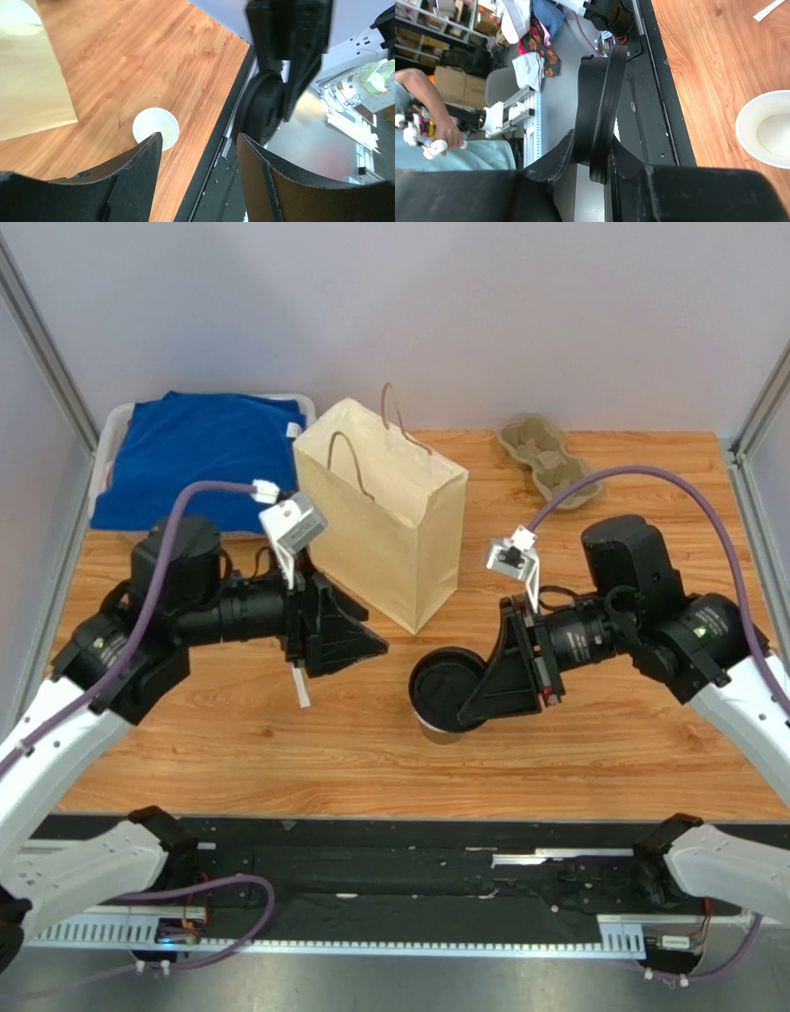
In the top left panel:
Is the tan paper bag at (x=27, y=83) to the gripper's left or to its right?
left
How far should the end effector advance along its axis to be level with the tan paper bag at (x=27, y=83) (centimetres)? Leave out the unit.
10.6
